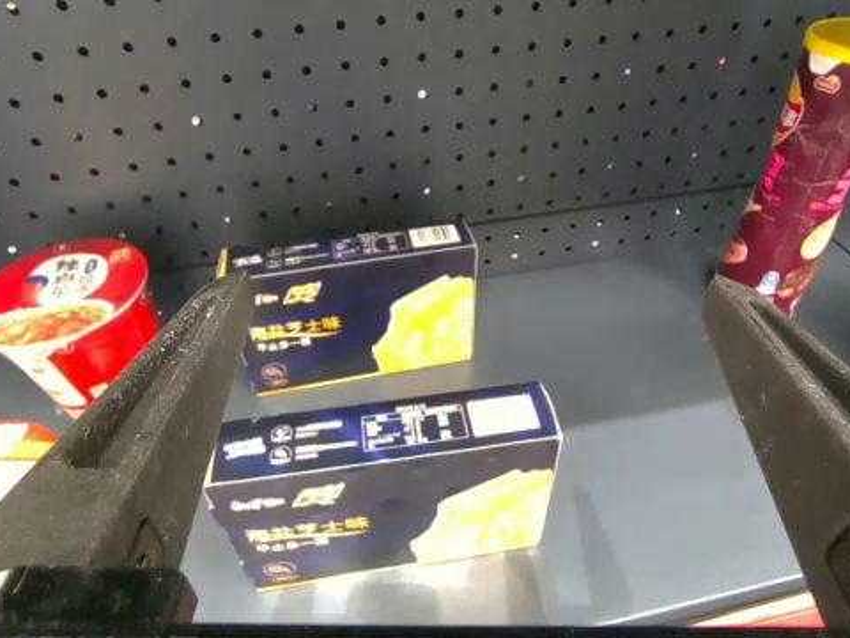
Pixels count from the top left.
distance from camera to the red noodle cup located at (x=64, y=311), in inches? About 12.7 in.
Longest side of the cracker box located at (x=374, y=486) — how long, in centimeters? Estimated 15.5 cm.
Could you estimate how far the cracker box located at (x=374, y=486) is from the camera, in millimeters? About 260 mm from the camera.
